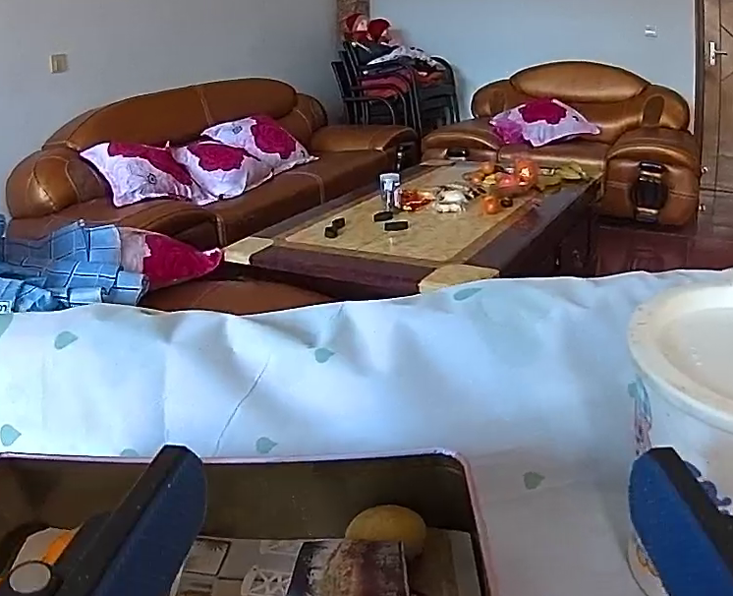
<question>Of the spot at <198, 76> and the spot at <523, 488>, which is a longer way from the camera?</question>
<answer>the spot at <198, 76></answer>
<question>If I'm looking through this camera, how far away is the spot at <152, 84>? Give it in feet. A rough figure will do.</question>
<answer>10 feet</answer>
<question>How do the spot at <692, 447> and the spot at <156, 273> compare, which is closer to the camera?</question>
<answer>the spot at <692, 447></answer>
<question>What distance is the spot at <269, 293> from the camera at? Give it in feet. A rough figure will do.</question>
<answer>5 feet</answer>
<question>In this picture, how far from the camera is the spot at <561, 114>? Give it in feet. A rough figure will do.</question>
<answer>10 feet</answer>
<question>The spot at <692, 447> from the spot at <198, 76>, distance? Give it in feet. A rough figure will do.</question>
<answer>12 feet</answer>
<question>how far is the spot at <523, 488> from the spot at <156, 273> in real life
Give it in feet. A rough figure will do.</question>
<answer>4 feet</answer>
